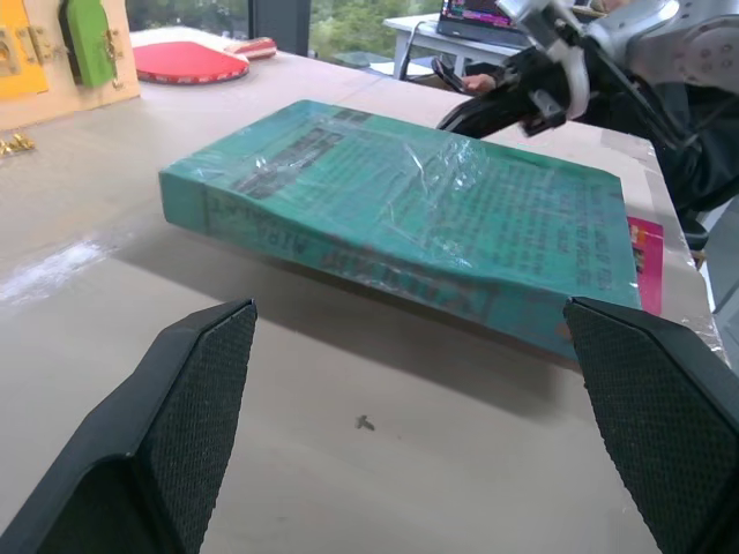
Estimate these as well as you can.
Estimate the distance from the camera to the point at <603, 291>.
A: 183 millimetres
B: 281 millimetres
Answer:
A
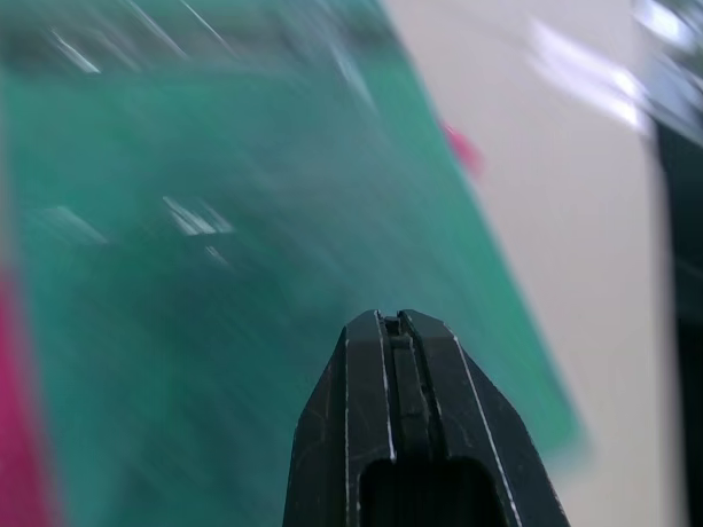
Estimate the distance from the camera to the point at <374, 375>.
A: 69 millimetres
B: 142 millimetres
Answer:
A
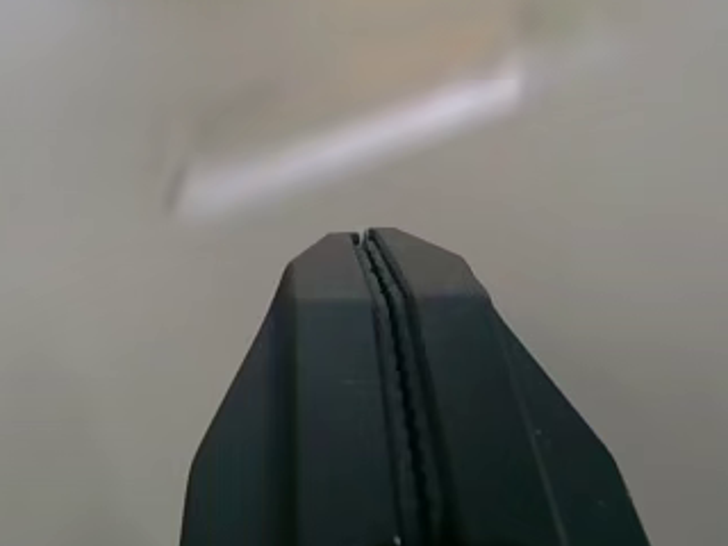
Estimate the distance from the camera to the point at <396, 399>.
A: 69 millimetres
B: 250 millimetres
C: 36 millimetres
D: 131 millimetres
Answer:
A
